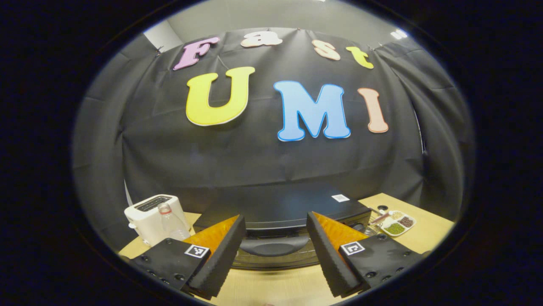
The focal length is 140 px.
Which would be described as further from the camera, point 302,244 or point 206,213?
point 206,213

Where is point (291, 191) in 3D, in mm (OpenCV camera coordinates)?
(56, 112, 372)

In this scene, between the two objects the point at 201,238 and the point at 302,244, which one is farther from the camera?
the point at 302,244

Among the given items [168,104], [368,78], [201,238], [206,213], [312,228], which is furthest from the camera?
[368,78]

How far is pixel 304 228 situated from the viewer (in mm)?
193

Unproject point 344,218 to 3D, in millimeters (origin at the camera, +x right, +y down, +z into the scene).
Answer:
(131, 127, 194)

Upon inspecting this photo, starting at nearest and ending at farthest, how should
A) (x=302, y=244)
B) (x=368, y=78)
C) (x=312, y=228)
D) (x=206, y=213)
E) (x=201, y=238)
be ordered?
1. (x=201, y=238)
2. (x=312, y=228)
3. (x=302, y=244)
4. (x=206, y=213)
5. (x=368, y=78)

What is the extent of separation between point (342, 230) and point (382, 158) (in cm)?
77.3

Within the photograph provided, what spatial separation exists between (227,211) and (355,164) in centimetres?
61.7

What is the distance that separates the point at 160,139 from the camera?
1.661ft

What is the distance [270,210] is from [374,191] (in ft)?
2.344

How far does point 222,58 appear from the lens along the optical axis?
53.0cm

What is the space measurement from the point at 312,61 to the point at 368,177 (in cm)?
80.1

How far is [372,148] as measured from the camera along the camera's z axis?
1.935 feet

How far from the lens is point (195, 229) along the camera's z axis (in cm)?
19.3

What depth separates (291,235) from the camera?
193 millimetres

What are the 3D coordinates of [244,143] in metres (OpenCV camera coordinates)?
(-0.111, -0.061, 0.555)

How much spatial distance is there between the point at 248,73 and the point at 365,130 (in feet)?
2.249

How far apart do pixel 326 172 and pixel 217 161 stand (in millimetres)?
482

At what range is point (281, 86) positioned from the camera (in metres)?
0.560

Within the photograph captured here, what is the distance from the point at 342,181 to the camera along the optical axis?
1.912 ft

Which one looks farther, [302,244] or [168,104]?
[168,104]

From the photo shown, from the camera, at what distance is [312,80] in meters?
0.573
